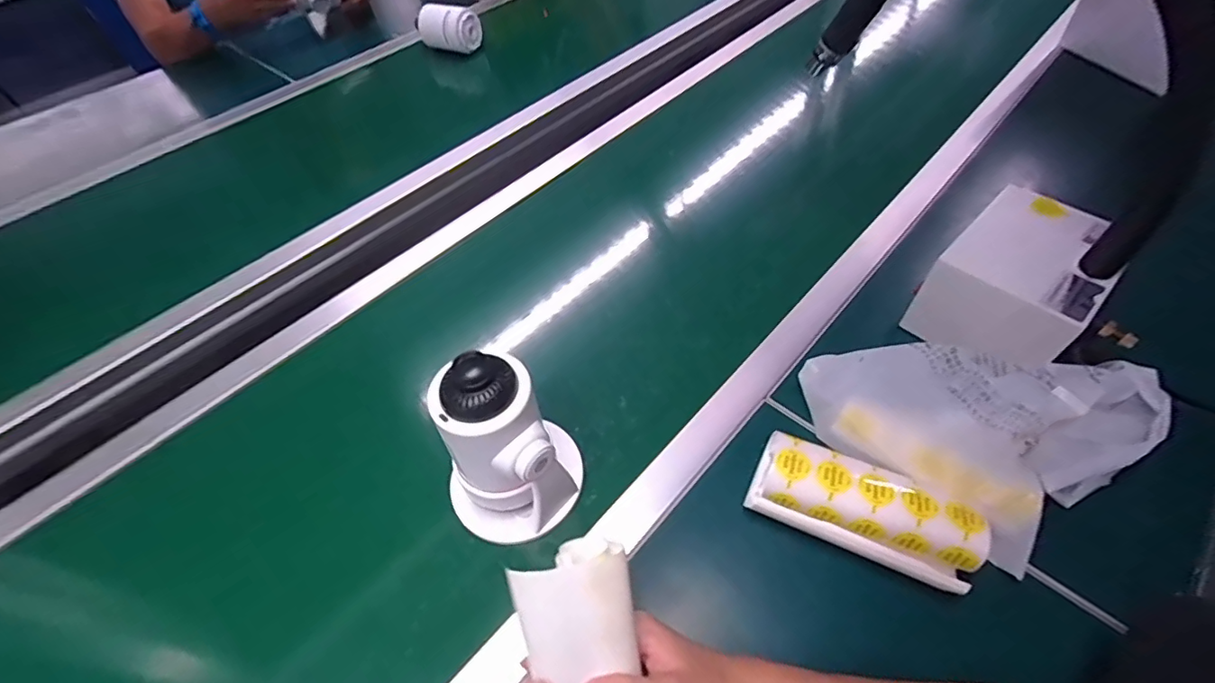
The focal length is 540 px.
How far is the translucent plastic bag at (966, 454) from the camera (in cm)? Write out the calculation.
Opposite edges: (799, 384), (1170, 421)
Actual size ≈ 34.5 cm
Size in pixels = sqrt((1170 - 799)^2 + (421 - 384)^2) = 373 px
Depth = focal length * actual size / size in pixels = 540 * 34.5 / 373 = 49.9 cm
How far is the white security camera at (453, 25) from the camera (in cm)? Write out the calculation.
Opposite edges: (416, 28), (482, 28)
Actual size ≈ 13.1 cm
Size in pixels = 482 - 416 = 66 px
Depth = focal length * actual size / size in pixels = 540 * 13.1 / 66 = 107.2 cm
